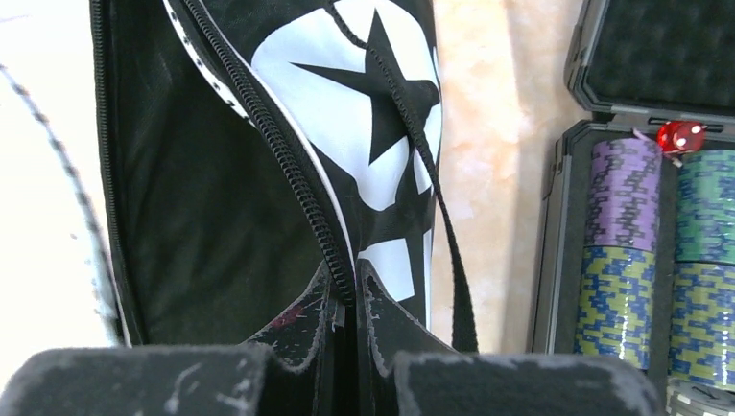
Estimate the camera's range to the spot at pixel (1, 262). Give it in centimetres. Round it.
Close to 37 cm.
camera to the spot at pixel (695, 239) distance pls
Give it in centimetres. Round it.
Its depth is about 24 cm.
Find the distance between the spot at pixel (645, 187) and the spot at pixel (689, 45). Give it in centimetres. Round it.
That's roughly 10 cm.
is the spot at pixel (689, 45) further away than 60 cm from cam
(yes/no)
No
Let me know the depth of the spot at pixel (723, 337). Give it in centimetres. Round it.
Estimated at 22 cm.
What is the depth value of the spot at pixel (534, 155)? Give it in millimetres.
Roughly 327 mm from the viewpoint.
